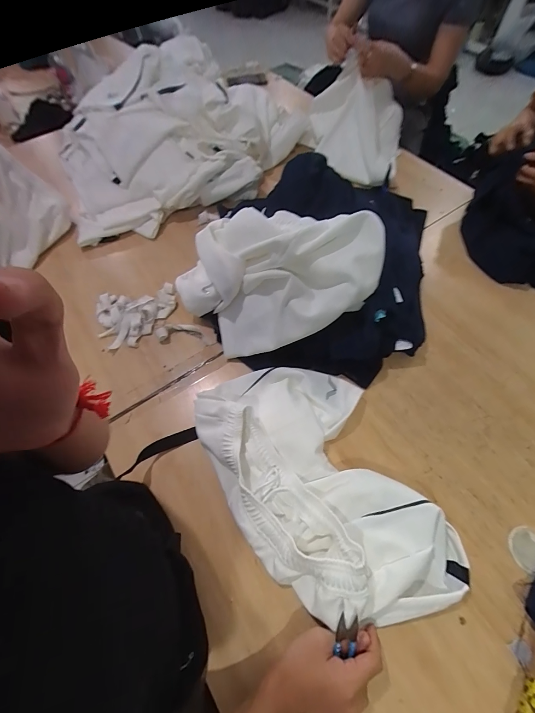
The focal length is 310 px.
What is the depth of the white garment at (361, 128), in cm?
89.1
